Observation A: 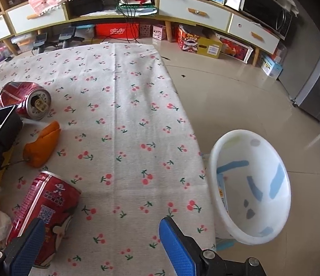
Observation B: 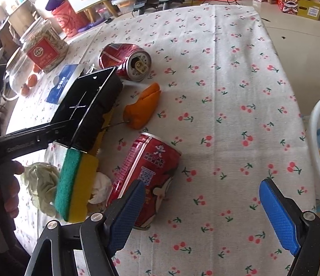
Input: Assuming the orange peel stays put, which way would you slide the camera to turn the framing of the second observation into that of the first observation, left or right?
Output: Right.
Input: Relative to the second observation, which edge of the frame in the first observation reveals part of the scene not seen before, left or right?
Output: Right.
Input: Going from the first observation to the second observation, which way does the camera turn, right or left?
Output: Left.
